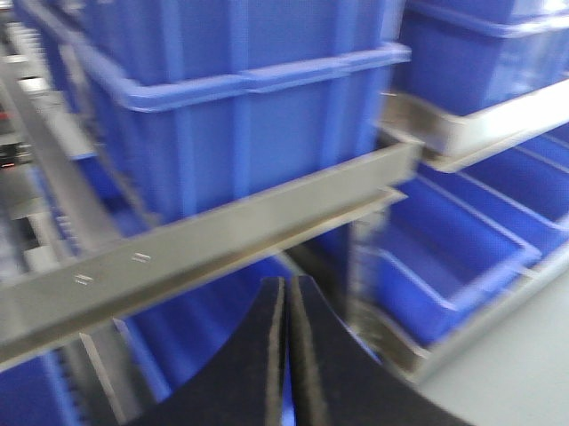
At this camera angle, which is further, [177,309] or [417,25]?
[177,309]

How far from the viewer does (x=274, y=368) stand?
0.074 metres

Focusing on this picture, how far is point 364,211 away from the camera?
0.685 m

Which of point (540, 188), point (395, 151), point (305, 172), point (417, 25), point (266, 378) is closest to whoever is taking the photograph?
point (266, 378)

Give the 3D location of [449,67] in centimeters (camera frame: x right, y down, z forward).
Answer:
(29.6, -23.6, 78.8)

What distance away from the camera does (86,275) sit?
0.441 meters

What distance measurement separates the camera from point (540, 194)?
1.559 meters

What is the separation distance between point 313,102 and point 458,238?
3.126 feet

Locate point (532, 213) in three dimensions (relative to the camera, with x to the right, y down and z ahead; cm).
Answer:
(72.0, 4.1, 127.6)

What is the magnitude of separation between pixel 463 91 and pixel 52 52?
27.31 inches

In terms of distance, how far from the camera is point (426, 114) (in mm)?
809

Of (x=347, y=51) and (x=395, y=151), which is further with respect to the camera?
(x=395, y=151)

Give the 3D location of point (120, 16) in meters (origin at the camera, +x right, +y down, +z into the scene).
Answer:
(-0.146, -0.165, 0.399)

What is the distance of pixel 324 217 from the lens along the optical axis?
2.135 ft

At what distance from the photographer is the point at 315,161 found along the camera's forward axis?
58.8cm

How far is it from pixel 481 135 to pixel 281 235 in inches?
17.43

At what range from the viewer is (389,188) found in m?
0.699

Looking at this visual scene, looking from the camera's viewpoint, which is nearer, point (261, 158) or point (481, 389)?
point (261, 158)

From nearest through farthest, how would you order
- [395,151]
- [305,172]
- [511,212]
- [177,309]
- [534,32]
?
[305,172], [395,151], [534,32], [177,309], [511,212]

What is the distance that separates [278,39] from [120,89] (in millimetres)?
169

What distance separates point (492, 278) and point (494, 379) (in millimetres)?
394

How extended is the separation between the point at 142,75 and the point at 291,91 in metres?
0.162

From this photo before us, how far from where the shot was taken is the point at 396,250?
1.352 metres
